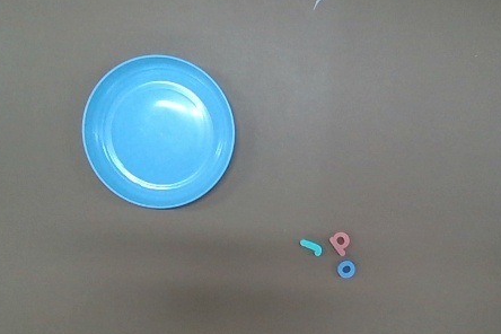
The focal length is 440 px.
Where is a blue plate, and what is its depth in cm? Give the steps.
Location: (157, 114)
Edges: (158, 55), (158, 208)
Size in pixels = 208 - 55 = 153 px
Actual size ≈ 19.9 cm
Depth = focal length · actual size / size in pixels = 440 · 19.9 / 153 = 57.2 cm
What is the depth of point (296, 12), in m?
0.584
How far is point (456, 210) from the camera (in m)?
0.618
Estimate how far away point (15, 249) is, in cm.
61.2
